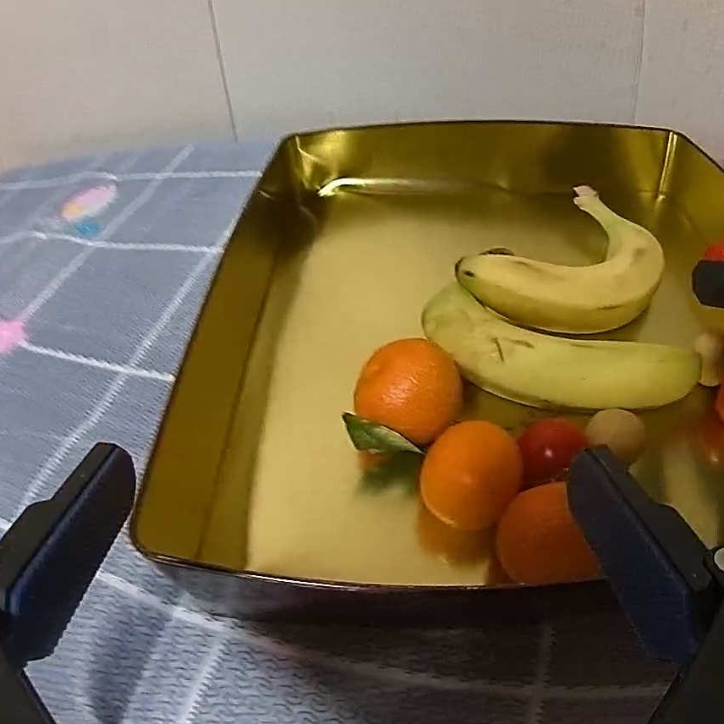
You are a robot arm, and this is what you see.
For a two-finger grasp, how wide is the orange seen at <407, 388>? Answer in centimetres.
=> 3.9
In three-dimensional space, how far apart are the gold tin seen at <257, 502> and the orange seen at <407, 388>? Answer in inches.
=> 2.9
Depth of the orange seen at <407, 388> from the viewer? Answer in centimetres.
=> 18.2
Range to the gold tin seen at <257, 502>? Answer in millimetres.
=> 187
